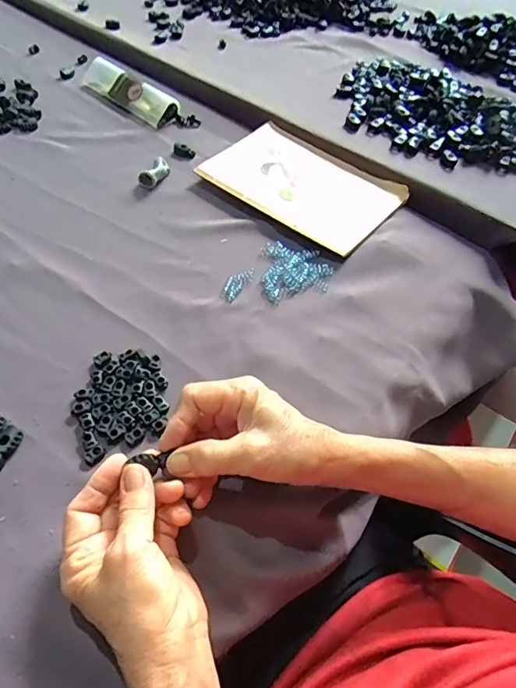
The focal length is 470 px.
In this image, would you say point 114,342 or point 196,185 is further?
point 196,185

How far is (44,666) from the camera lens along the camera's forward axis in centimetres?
26.6

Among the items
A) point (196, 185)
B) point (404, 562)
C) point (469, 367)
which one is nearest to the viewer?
point (404, 562)

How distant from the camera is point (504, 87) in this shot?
678mm

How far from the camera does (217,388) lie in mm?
305

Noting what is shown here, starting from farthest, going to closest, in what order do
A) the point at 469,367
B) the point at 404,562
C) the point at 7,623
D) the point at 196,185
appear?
the point at 196,185 > the point at 469,367 > the point at 404,562 > the point at 7,623

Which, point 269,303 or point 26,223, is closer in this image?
point 269,303

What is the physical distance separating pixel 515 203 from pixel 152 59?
1.800 feet

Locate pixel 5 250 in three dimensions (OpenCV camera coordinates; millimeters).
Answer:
(-252, -94, 469)

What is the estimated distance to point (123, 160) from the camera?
571mm

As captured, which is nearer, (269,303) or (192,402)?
(192,402)

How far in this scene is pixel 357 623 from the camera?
352 millimetres

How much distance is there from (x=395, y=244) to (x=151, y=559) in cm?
38.1

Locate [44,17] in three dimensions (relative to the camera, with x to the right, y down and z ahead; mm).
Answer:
(-369, -564, 811)

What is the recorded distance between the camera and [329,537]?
0.350m

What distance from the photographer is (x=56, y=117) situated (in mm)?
621

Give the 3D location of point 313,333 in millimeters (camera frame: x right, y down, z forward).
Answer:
(50, -9, 422)

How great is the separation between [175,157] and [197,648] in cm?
52.0

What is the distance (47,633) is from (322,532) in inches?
7.35

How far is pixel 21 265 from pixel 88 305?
0.088 meters

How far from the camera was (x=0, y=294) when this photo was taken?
43.4 centimetres

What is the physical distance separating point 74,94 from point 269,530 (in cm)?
63.7

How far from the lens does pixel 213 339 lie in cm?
41.5
